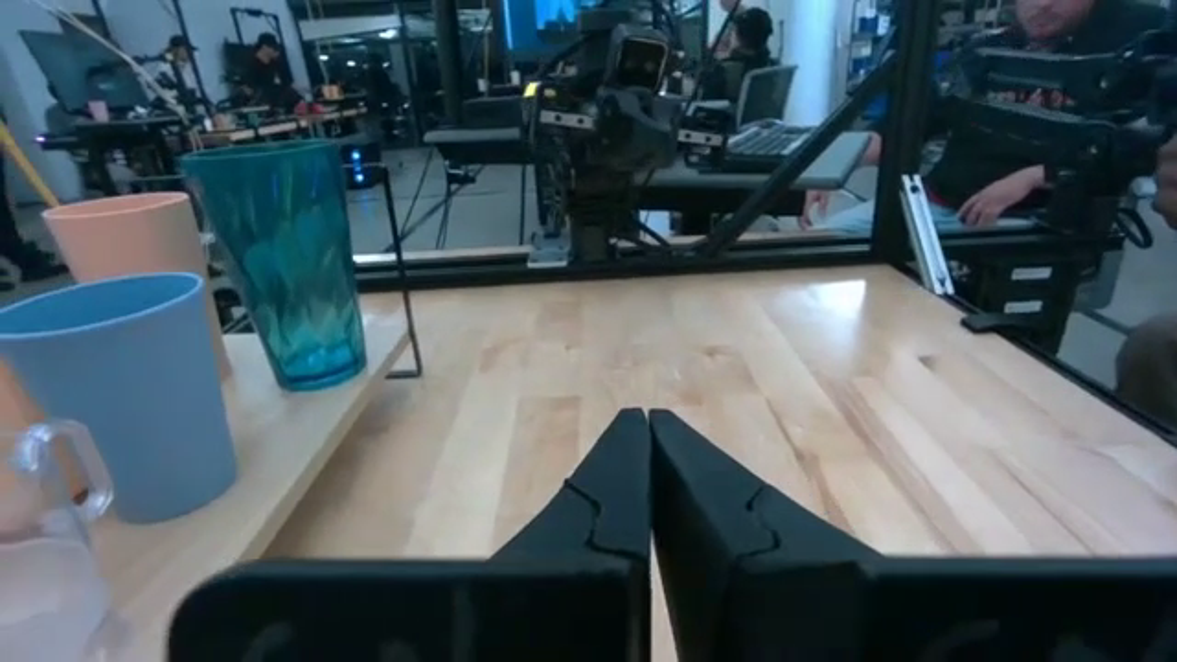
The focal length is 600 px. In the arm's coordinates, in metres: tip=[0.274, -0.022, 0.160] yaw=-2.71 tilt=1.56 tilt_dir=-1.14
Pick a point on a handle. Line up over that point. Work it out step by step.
Handle: pixel (34, 460)
Going straight down, the gripper lands: below the picture
Gap right in the picture: about -0.214 m
Gap up in the picture: about 0.087 m
Picture right, in the arm's axes = (cos(yaw), sin(yaw)) = (cos(-2.71), sin(-2.71)) = (-0.908, -0.418)
Picture up, in the arm's axes = (-sin(yaw), cos(yaw)) = (0.418, -0.908)
Move = gap right * picture right + gap up * picture up = -0.214 * (-0.908, -0.418) + 0.087 * (0.418, -0.908) = (0.231, 0.010) m
New position = tip + move = (0.274, -0.022) + (0.231, 0.010) = (0.505, -0.012) m
Length of the move = sqrt(0.231^2 + 0.010^2) = 0.231 m
Already lined up (within 0.02 m)? 0.231 >= 0.02, so no
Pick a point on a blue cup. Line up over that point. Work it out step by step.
Blue cup: pixel (107, 355)
Going straight down, the gripper lands: below the picture
Gap right in the picture: about -0.213 m
Gap up in the picture: about 0.129 m
Picture right, in the arm's axes = (cos(yaw), sin(yaw)) = (cos(-2.71), sin(-2.71)) = (-0.908, -0.418)
Picture up, in the arm's axes = (-sin(yaw), cos(yaw)) = (0.418, -0.908)
Move = gap right * picture right + gap up * picture up = -0.213 * (-0.908, -0.418) + 0.129 * (0.418, -0.908) = (0.247, -0.028) m
New position = tip + move = (0.274, -0.022) + (0.247, -0.028) = (0.521, -0.050) m
Length of the move = sqrt(0.247^2 + (-0.028)^2) = 0.249 m
Already lined up (within 0.02 m)? 0.249 >= 0.02, so no
